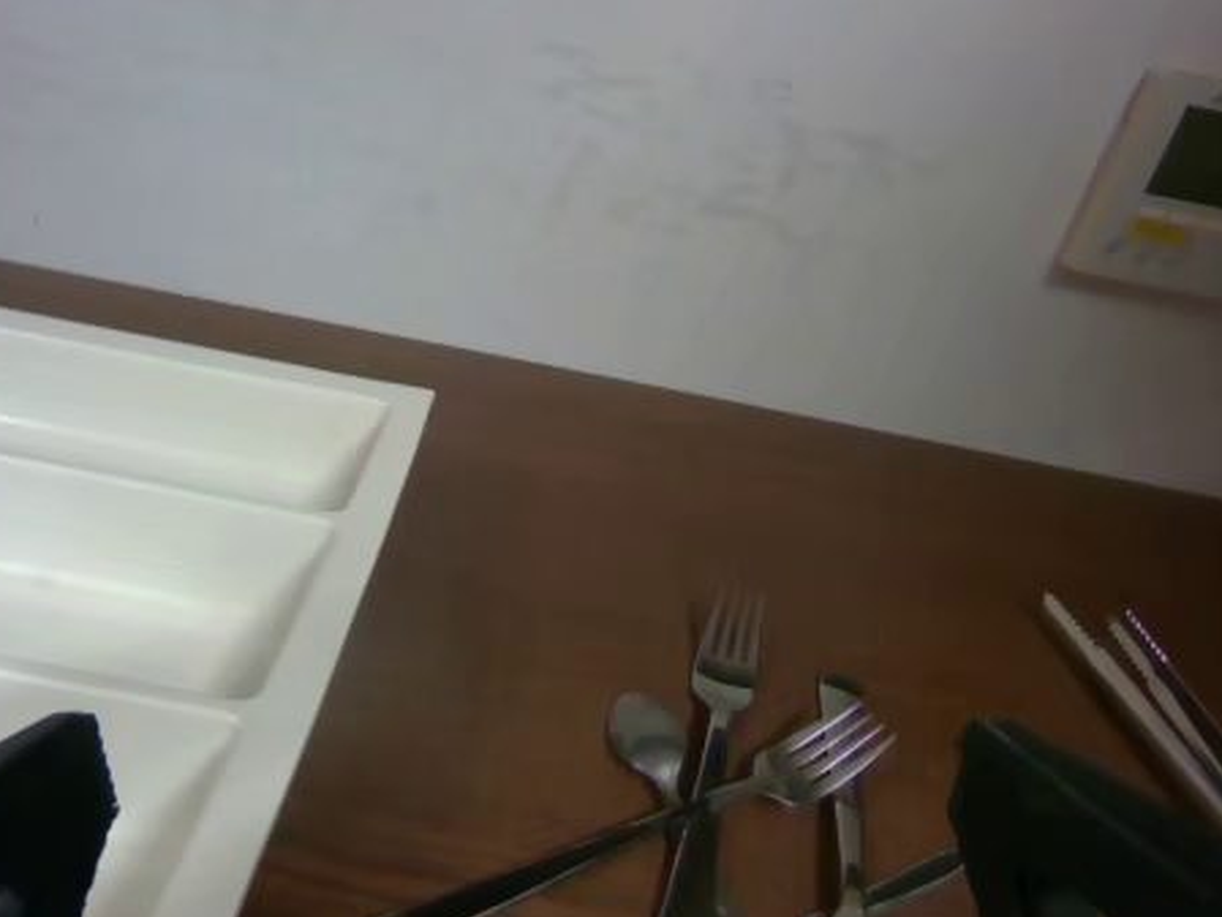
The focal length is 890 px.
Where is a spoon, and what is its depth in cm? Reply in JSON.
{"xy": [649, 736], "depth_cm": 33.2}
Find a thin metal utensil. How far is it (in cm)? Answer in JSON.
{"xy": [823, 755], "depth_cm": 34.1}
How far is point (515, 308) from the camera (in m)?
0.610
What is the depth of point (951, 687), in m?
0.390
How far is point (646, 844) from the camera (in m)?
0.291
